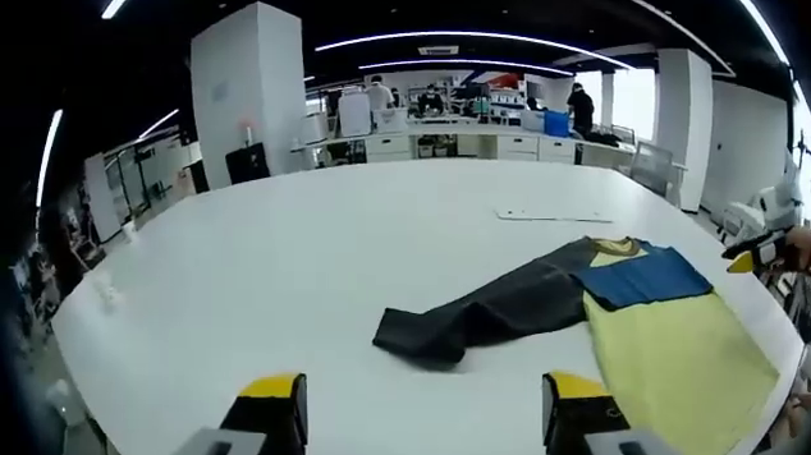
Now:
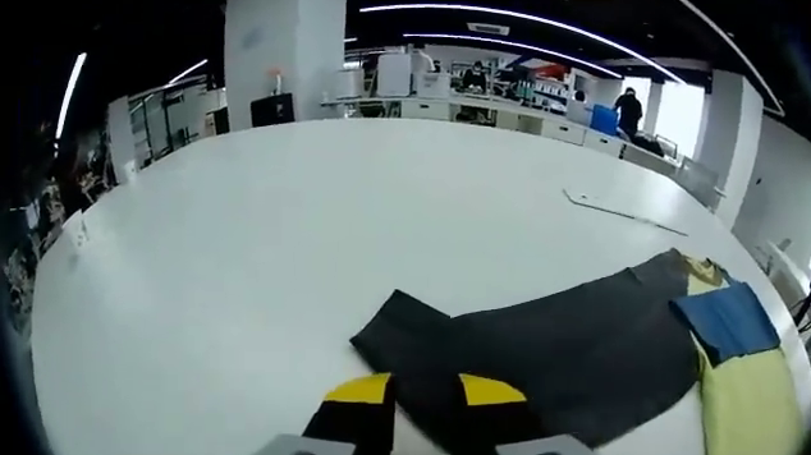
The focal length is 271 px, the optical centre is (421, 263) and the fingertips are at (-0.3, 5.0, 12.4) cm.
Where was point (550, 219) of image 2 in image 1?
[481, 235]
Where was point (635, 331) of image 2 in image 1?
[534, 296]
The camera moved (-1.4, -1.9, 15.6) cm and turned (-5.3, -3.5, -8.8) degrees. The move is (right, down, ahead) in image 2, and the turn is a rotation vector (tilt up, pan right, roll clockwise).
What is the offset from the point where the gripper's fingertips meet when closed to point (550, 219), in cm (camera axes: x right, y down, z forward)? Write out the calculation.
In image 1: (481, 235)
Lens distortion: too large to triangulate
Depth ≈ 30.7 cm
Right of the camera ≈ 16.1 cm
Down from the camera ≈ -5.5 cm
From the fingertips = (right, down, depth) − fingertips = (16.1, -5.5, 30.7) − (-0.3, 5.0, 12.4) = (16.4, -10.5, 18.3) cm
Is that point where the fingertips would close? no
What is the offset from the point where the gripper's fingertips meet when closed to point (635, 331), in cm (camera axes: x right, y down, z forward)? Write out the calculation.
In image 1: (534, 296)
Lens distortion: too large to triangulate
Depth ≈ 16.0 cm
Right of the camera ≈ 17.0 cm
Down from the camera ≈ 5.5 cm
From the fingertips = (right, down, depth) − fingertips = (17.0, 5.5, 16.0) − (-0.3, 5.0, 12.4) = (17.3, 0.5, 3.6) cm
Is that point where the fingertips would close? no
